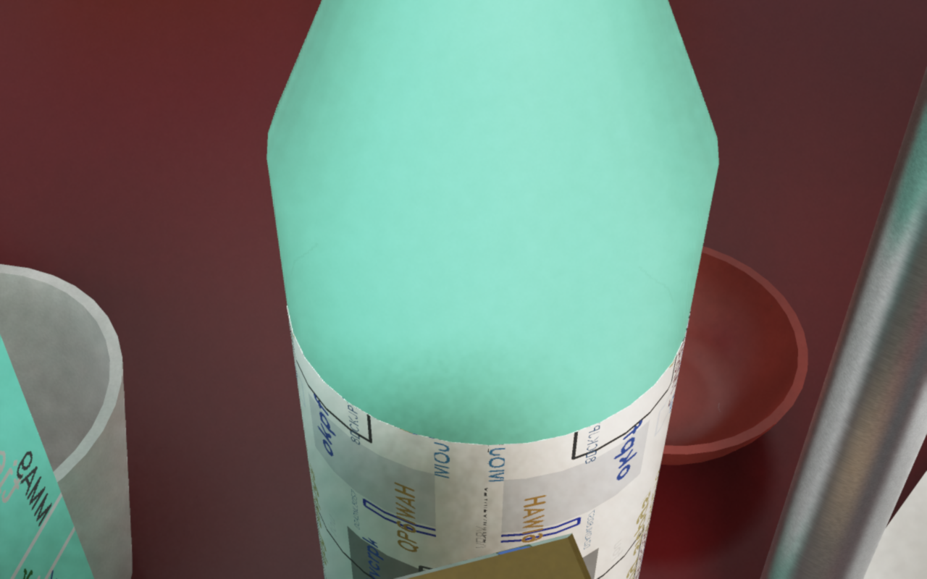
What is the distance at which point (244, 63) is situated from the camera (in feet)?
1.775

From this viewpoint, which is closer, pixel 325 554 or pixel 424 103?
pixel 424 103

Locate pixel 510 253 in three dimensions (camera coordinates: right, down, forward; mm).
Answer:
(7, -5, 186)

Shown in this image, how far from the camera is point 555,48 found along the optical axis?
17.5 centimetres

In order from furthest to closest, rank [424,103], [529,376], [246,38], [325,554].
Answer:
[246,38]
[325,554]
[529,376]
[424,103]

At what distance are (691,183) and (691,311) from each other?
0.233 m

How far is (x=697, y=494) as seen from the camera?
1.273 feet

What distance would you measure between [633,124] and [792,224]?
30.3cm

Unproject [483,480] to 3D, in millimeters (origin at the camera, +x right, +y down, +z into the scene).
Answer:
(3, 33, 221)

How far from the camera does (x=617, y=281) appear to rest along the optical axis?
0.193 metres

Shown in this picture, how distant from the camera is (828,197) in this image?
19.01 inches

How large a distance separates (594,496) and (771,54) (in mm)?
359

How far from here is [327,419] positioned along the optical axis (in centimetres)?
23.1

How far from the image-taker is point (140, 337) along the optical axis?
43.2 cm

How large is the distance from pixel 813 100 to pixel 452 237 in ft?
1.236

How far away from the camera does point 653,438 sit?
0.240 metres

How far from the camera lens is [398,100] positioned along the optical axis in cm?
18.1

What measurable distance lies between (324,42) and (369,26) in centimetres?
1.3

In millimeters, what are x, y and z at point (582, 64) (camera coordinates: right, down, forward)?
(17, -31, 178)

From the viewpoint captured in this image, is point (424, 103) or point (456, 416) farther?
point (456, 416)

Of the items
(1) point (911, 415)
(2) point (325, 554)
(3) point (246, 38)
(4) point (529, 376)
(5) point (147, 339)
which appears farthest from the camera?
(3) point (246, 38)

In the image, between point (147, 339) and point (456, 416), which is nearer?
point (456, 416)
